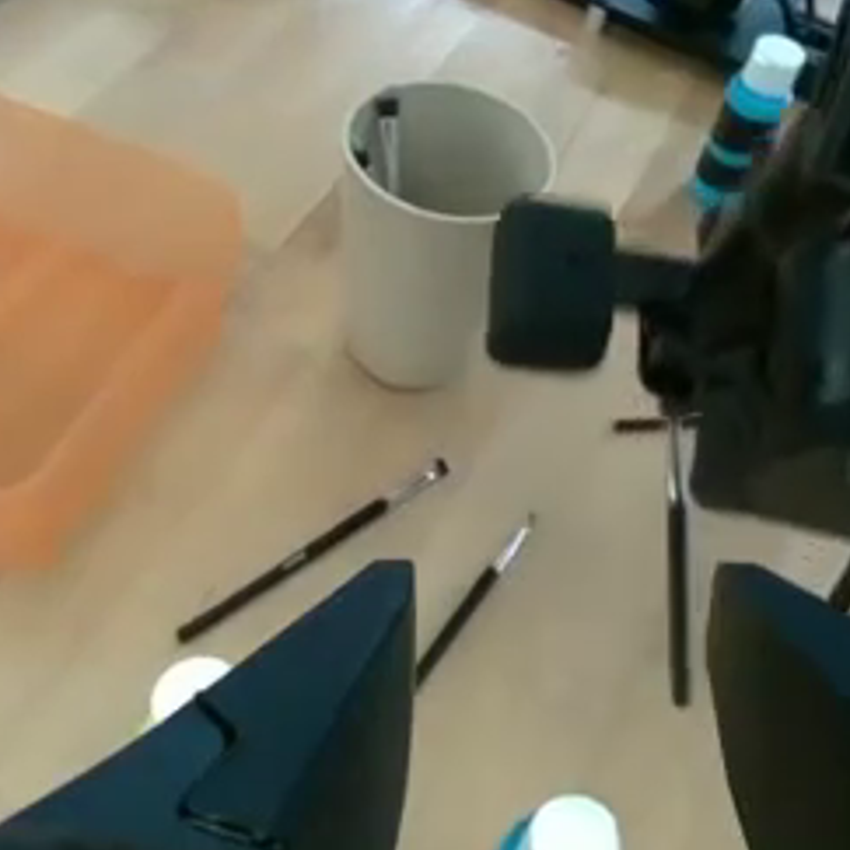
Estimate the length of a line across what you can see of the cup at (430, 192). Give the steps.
Physical span ≈ 13.0 cm
Edge pixels: (354, 358), (478, 91)
Apparent span = √((478 - 354)² + (358 - 91)²) = 294 px
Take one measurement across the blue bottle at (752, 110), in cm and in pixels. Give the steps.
Physical span ≈ 10.6 cm
Edge pixels: (705, 215), (786, 36)
Apparent span = √((786 - 705)² + (215 - 36)²) = 196 px
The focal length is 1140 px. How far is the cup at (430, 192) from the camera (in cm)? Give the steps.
Depth = focal length · physical span / apparent span = 1140 · 13.0 / 294 = 50.4 cm
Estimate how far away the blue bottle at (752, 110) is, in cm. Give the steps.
Depth = focal length · physical span / apparent span = 1140 · 10.6 / 196 = 61.7 cm
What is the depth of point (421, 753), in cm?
42.4
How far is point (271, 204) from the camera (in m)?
0.590
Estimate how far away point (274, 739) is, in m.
0.069
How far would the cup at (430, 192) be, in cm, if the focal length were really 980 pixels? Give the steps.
Depth = focal length · physical span / apparent span = 980 · 13.0 / 294 = 43.3 cm
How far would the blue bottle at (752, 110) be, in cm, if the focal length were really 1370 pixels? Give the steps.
Depth = focal length · physical span / apparent span = 1370 · 10.6 / 196 = 74.1 cm
